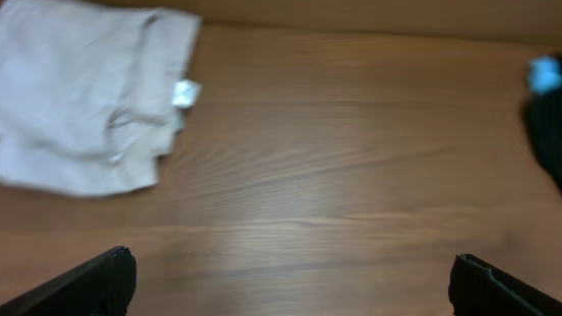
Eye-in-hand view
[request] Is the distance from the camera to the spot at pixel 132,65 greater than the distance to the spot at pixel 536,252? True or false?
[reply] false
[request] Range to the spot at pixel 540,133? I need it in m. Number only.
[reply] 0.655
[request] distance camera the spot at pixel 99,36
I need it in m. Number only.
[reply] 0.461
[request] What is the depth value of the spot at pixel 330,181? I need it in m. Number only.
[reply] 0.572
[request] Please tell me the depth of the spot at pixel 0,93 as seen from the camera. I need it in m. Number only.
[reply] 0.426
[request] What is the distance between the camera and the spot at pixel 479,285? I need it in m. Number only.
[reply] 0.080
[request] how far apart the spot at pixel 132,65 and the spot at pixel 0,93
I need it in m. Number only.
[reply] 0.159
